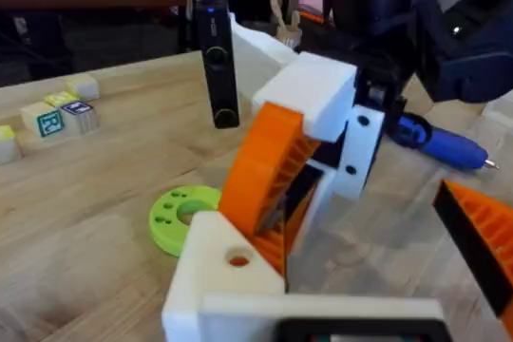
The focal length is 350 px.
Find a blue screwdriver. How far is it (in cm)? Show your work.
Position in the image: (455, 150)
Edge pixels: (441, 161), (453, 133)
Size in the image = sqrt((453 - 441)**2 + (161 - 133)**2) = 30 px
Actual size ~ 4.6 cm
Distance = focal length * actual size / size in the image = 350 * 4.6 / 30 = 53.7 cm
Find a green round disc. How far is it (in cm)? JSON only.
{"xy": [186, 199], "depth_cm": 36.1}
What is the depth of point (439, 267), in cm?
37.0
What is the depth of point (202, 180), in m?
0.416
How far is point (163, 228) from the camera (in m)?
0.325
